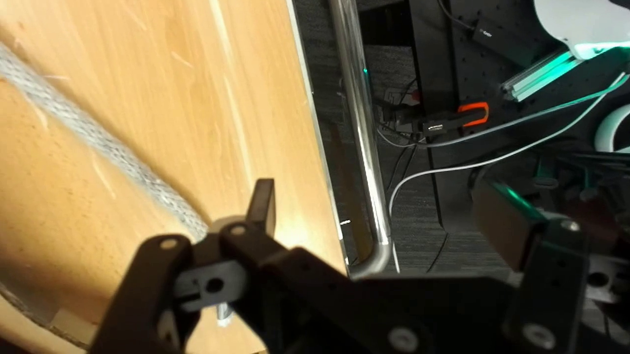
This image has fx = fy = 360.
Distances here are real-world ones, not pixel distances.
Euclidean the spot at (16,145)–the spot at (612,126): 65.0 cm
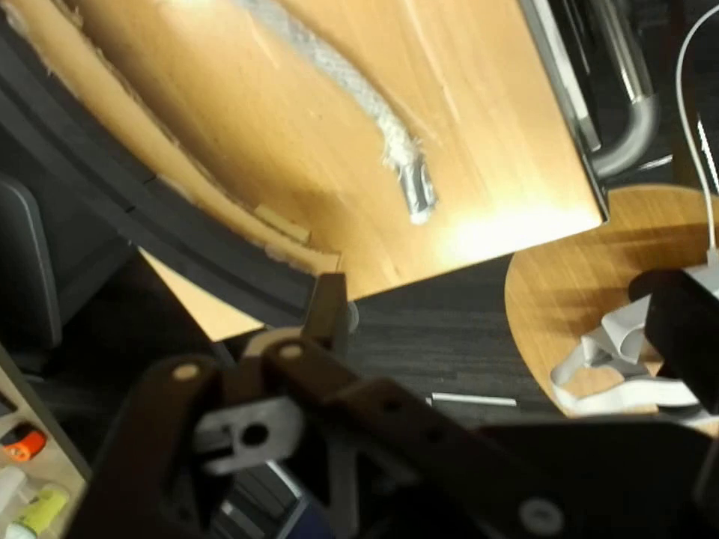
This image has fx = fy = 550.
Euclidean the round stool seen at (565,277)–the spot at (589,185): 18.7 cm
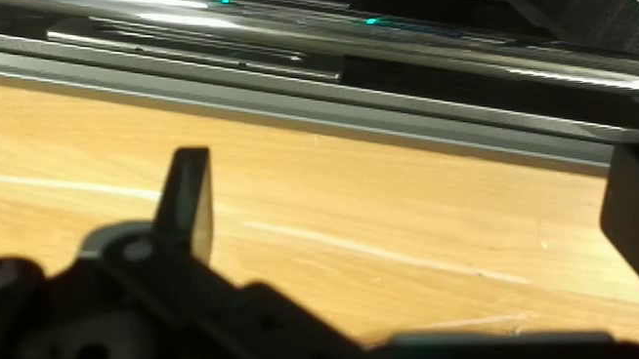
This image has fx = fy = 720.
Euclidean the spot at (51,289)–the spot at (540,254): 35.6 cm
